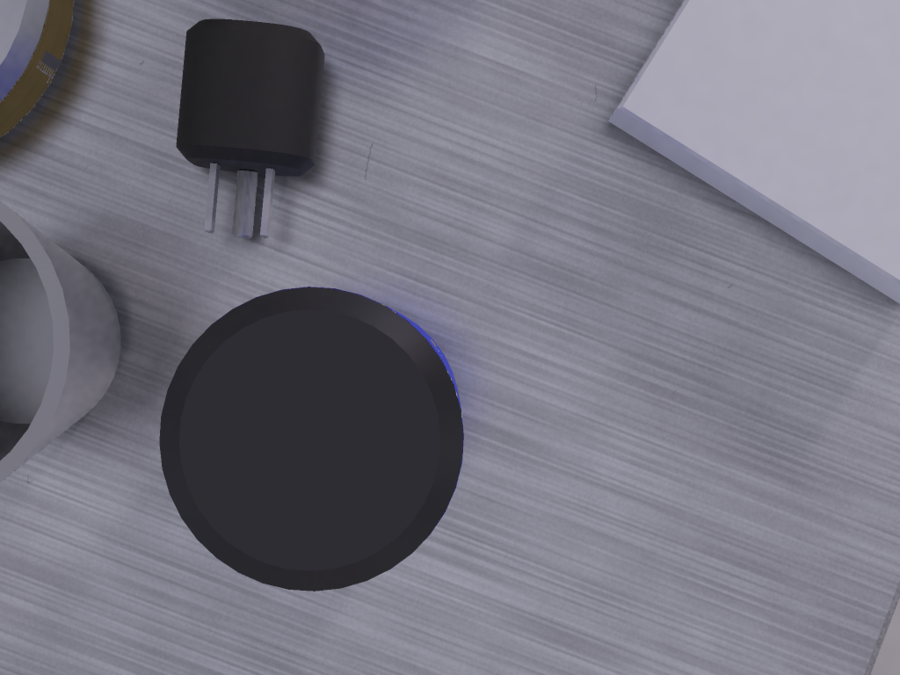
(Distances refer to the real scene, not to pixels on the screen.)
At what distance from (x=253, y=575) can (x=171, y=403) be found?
1.30 inches

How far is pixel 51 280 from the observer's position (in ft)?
1.170

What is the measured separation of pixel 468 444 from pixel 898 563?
107 millimetres

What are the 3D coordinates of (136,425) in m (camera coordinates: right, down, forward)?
(-0.075, 0.021, 0.470)

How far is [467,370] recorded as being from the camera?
1.541ft

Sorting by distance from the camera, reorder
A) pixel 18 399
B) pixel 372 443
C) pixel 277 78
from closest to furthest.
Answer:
pixel 372 443 < pixel 277 78 < pixel 18 399

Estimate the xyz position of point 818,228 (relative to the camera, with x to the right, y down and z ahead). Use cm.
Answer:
(8.3, -2.5, 44.2)

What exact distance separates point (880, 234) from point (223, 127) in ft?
0.491

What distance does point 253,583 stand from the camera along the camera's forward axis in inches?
18.49

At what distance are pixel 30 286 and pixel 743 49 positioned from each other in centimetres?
17.6

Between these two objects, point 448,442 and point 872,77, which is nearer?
point 448,442

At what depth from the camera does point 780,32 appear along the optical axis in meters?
0.442

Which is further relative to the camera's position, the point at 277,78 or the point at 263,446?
the point at 277,78

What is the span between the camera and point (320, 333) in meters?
0.336

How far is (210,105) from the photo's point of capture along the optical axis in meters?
0.432

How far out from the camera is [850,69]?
0.442 meters

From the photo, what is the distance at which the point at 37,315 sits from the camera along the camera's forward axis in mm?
466
